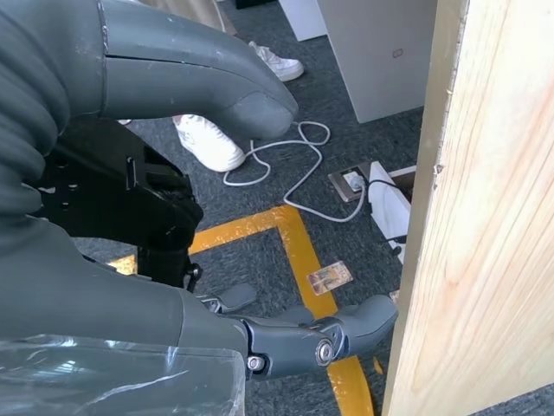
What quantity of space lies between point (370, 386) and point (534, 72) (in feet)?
2.264

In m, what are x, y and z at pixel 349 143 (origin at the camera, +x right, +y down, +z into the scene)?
(0.240, -0.212, 1.222)

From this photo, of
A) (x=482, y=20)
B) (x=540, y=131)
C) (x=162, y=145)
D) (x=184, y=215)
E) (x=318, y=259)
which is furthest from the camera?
(x=162, y=145)

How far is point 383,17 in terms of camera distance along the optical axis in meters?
1.087

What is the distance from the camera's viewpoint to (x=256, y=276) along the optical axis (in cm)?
90.8

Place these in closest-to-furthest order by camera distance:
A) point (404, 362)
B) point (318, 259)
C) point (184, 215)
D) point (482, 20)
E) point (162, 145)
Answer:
point (482, 20) → point (404, 362) → point (184, 215) → point (318, 259) → point (162, 145)

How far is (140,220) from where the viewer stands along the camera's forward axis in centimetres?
41.5

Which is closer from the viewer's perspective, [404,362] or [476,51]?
[476,51]

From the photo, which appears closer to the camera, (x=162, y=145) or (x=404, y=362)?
(x=404, y=362)

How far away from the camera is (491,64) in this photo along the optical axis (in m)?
0.125

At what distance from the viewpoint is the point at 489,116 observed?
5.58 inches

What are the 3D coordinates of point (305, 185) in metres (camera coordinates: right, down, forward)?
(0.088, -0.068, 1.108)

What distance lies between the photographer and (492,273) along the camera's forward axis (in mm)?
241

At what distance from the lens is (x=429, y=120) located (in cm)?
14.8

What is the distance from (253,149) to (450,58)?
1151 millimetres

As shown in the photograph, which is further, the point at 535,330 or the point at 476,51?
the point at 535,330

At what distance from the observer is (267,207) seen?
1.062 meters

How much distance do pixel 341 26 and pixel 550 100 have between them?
1.048m

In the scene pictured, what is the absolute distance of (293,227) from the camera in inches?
39.16

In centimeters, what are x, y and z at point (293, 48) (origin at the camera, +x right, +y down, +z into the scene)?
(7.9, -76.4, 178.6)

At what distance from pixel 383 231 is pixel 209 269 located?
0.446 metres

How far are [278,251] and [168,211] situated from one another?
1.811 feet

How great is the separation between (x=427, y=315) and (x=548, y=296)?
13.2 cm
